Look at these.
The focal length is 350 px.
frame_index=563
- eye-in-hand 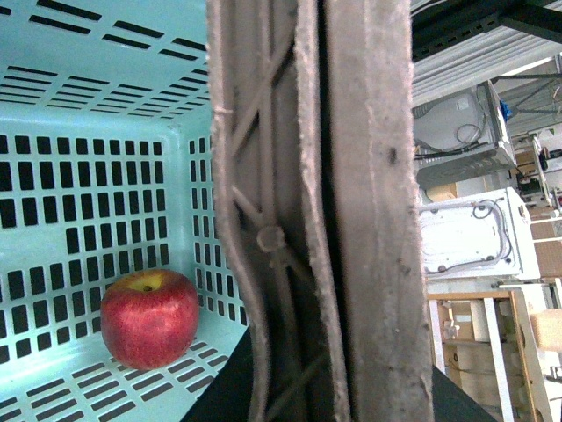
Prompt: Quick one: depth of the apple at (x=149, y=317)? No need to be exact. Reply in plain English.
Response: From where the picture was taken, the apple at (x=149, y=317) is about 263 mm away.

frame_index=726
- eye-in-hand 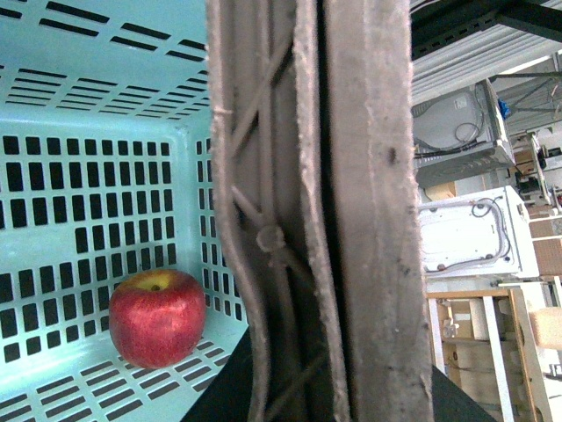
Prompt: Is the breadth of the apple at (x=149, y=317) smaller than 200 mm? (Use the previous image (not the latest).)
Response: yes

